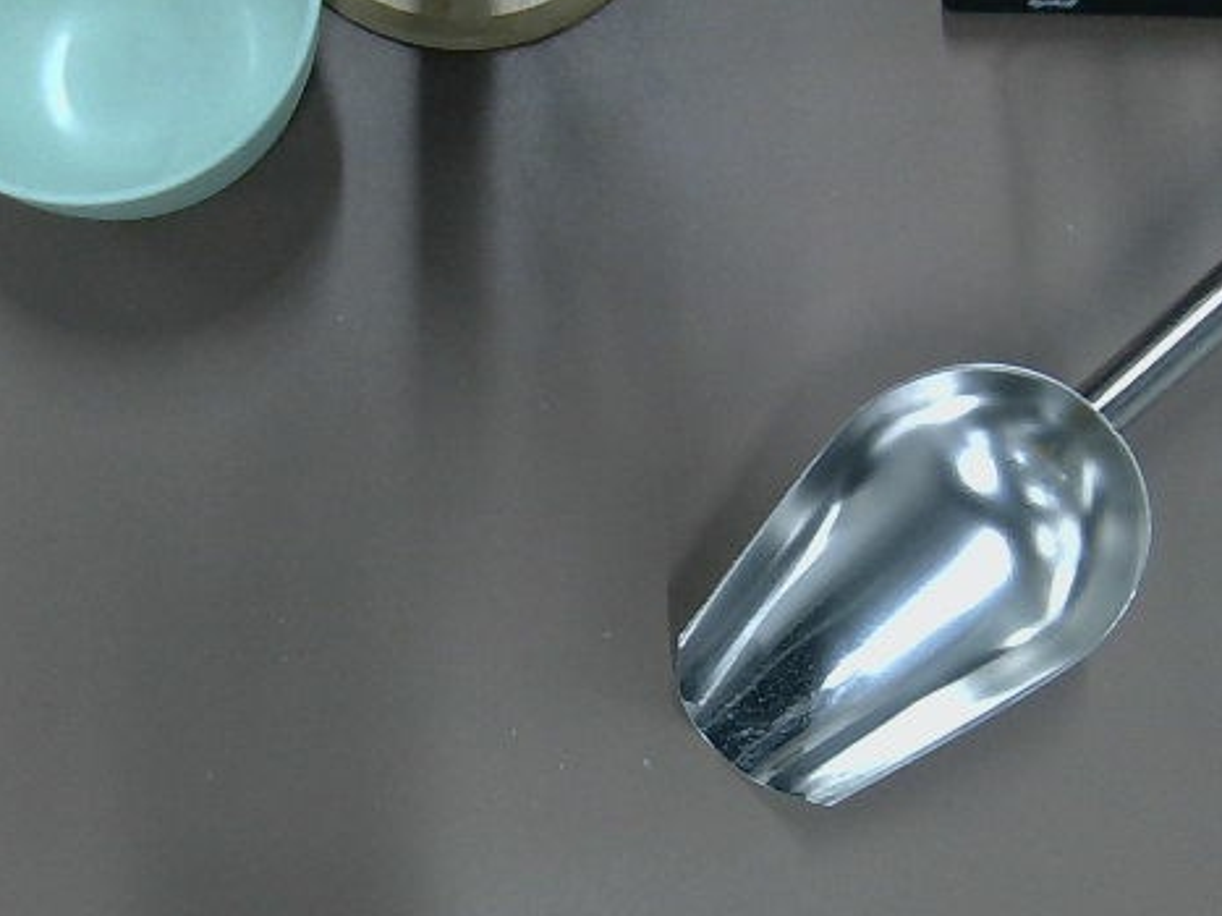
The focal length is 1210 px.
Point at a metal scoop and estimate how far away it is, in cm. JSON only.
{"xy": [956, 550], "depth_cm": 36.8}
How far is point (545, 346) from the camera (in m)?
0.398
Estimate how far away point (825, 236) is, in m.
0.399
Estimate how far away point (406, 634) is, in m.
0.392
